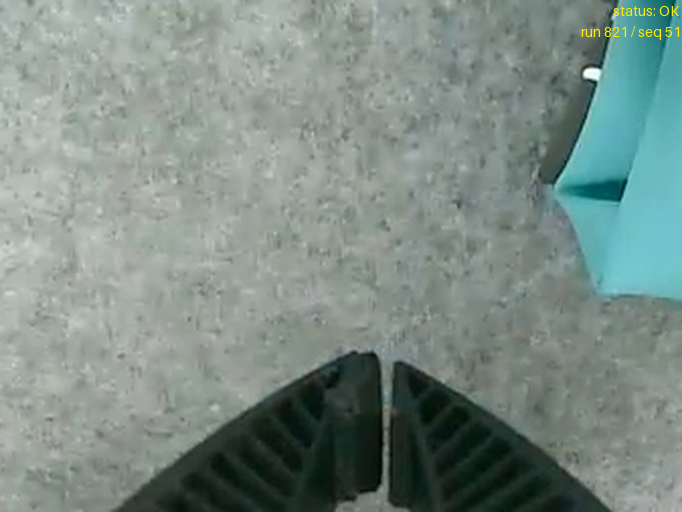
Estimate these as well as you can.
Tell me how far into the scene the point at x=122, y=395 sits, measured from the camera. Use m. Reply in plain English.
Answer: Roughly 0.258 m from the viewpoint.
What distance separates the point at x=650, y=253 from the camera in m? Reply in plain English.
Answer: That's 0.192 m.
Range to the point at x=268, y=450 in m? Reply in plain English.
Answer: Around 0.113 m.
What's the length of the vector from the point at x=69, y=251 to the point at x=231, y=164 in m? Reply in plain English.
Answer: About 0.049 m.
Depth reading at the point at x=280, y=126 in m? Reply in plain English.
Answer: 0.228 m from the camera.
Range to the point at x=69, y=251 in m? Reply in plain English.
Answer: The depth is 0.245 m.
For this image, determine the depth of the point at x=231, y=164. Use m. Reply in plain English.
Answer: About 0.233 m.
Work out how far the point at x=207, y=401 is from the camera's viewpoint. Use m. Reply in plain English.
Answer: About 0.256 m from the camera.
